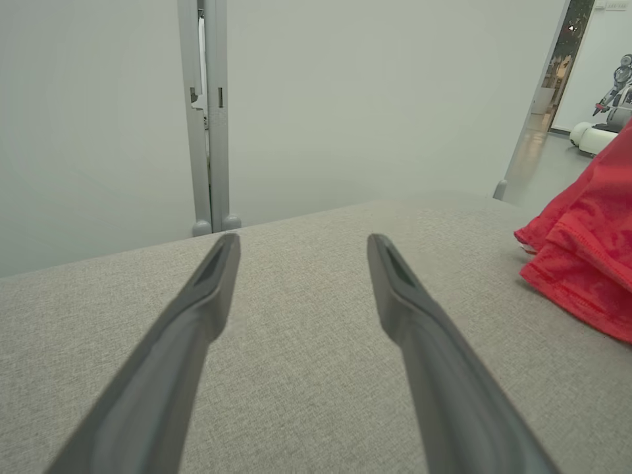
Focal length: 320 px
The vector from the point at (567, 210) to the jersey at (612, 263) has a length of 62 millimeters.
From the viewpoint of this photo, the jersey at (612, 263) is 290 millimeters away.
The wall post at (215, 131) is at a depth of 597 millimeters.
